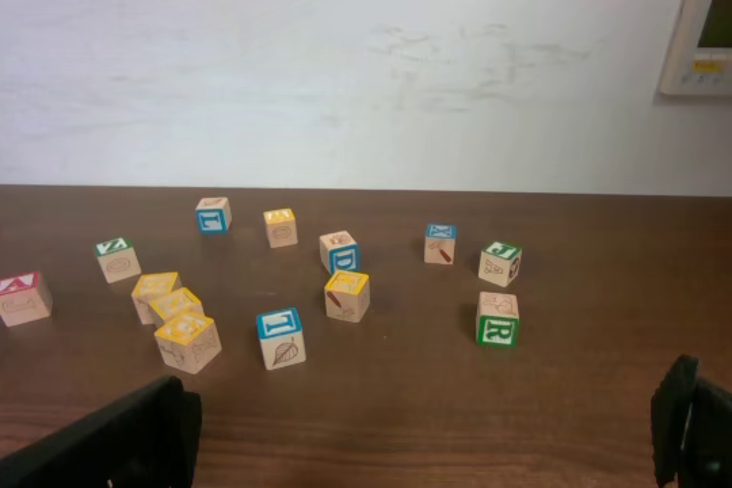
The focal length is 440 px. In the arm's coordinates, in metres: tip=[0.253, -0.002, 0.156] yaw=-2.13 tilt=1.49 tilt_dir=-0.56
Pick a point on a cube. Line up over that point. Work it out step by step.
Cube: at (19, 292)
Spot straight below the gripper: below the picture
Offset right in the picture: about -0.316 m
Offset up in the picture: about 0.224 m
Picture right, in the arm's axes = (cos(yaw), sin(yaw)) = (cos(-2.13), sin(-2.13)) = (-0.531, -0.848)
Picture up, in the arm's axes = (-sin(yaw), cos(yaw)) = (0.848, -0.531)
Move = offset right * picture right + offset up * picture up = -0.316 * (-0.531, -0.848) + 0.224 * (0.848, -0.531) = (0.358, 0.149) m
Goal = tip + move = (0.253, -0.002) + (0.358, 0.149) = (0.611, 0.147) m
Length of the move = sqrt(0.358^2 + 0.149^2) = 0.388 m
Lined up already (within 0.02 m)? 0.388 >= 0.02, so no
